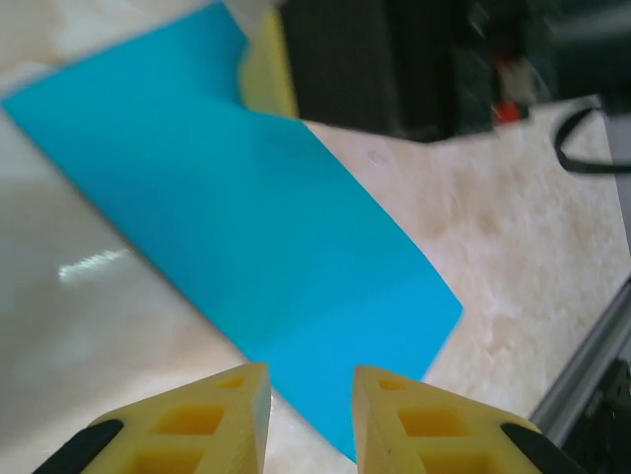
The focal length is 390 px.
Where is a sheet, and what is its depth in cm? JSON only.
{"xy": [276, 227], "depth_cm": 16.6}
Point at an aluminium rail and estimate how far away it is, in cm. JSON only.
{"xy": [582, 365], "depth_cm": 36.2}
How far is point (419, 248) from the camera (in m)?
0.23
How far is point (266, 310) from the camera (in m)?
0.16
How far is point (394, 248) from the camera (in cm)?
21.1
